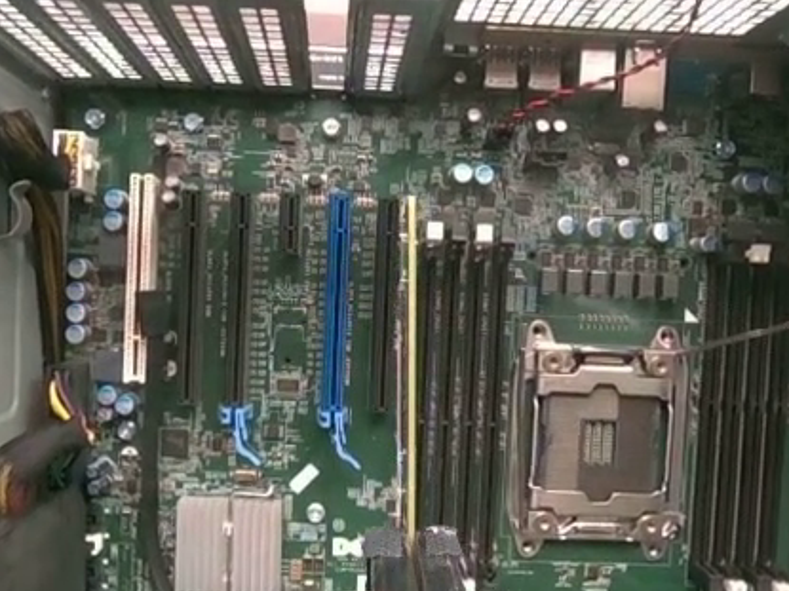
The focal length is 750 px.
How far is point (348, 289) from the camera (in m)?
0.324
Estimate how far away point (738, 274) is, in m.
0.325
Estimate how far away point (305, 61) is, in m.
0.279
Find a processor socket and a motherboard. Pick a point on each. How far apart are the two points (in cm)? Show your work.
Processor socket: at (596, 413), depth ≈ 32.5 cm
Motherboard: at (354, 318), depth ≈ 32.5 cm
Difference in the image plane ≈ 11.3 cm
Depth difference = 32.5 - 32.5 = 0.0 cm
Straight-line distance = √(difference in the image plane² + depth difference²) = √(11.3² + 0.0²) = 11.3 cm
